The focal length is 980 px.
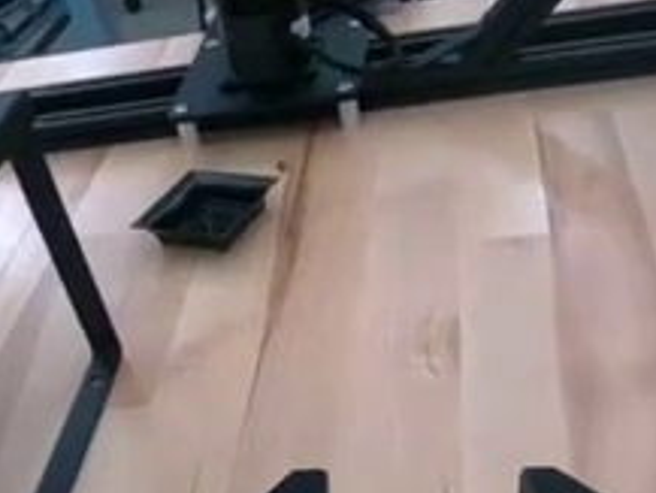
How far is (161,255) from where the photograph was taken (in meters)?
0.55

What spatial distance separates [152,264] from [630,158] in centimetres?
26.7

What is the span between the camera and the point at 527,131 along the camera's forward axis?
23.13 inches

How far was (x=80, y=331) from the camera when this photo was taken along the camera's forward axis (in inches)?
19.57

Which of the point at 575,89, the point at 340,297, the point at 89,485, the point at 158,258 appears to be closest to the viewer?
the point at 89,485

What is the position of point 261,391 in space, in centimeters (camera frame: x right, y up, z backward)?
(-2.9, -6.5, -43.1)

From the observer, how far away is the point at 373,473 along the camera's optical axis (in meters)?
0.38

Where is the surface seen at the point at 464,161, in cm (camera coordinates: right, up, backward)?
(7.8, 4.8, -56.9)

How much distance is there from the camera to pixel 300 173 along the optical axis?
0.59 m

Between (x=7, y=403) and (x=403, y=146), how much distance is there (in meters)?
0.28

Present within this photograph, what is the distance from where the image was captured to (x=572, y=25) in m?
0.65

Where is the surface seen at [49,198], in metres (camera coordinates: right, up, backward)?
(-0.119, 0.020, -0.423)

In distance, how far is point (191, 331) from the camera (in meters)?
0.48

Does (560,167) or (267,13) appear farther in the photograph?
(267,13)

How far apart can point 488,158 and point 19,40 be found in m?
2.40

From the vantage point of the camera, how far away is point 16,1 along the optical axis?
2730mm

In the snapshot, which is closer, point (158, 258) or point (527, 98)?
point (158, 258)

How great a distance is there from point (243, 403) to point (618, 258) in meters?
0.19

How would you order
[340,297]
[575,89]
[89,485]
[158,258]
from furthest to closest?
[575,89] > [158,258] > [340,297] > [89,485]

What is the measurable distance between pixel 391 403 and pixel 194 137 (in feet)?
0.98

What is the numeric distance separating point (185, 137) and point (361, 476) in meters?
0.33

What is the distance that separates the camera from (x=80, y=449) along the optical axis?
1.372 ft

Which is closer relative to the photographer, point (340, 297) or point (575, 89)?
point (340, 297)
